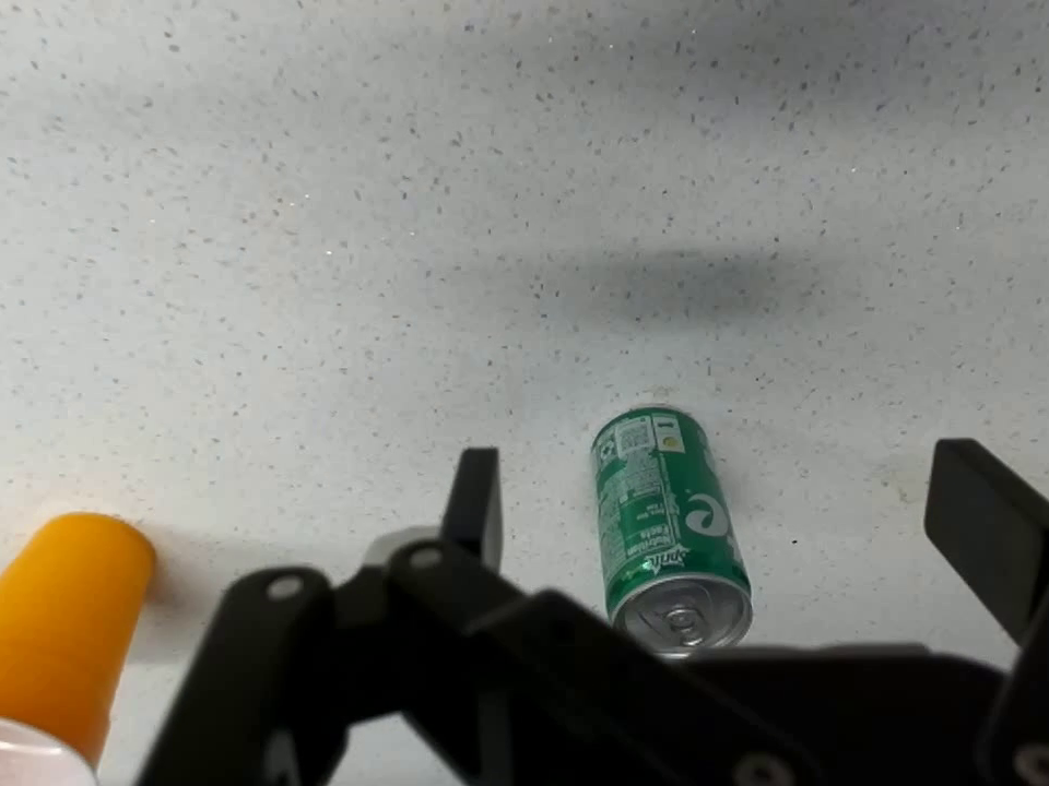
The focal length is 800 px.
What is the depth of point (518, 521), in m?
0.415
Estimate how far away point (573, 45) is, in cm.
27.7
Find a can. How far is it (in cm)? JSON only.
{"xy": [666, 502], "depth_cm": 31.7}
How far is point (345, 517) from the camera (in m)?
0.408
